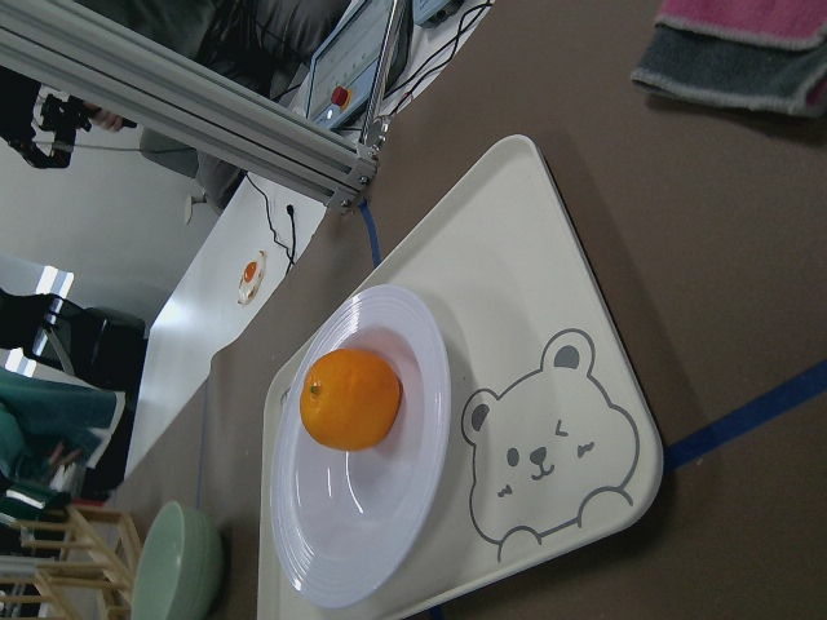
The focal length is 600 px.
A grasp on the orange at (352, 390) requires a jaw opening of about 6.9 centimeters.
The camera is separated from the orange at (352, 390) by 41.0 centimeters.
